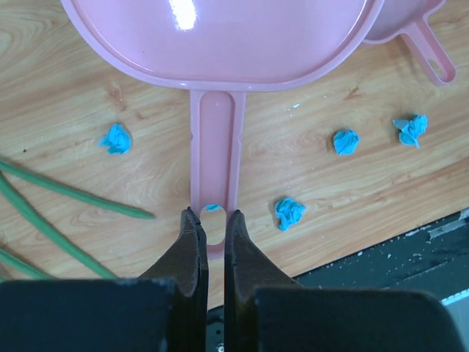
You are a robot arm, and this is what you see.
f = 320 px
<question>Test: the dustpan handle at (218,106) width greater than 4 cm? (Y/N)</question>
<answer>N.</answer>
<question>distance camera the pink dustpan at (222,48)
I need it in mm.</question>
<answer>112 mm.</answer>
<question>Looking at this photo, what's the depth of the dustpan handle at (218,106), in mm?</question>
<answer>123 mm.</answer>
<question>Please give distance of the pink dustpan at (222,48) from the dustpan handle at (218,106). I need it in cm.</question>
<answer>2.1 cm.</answer>
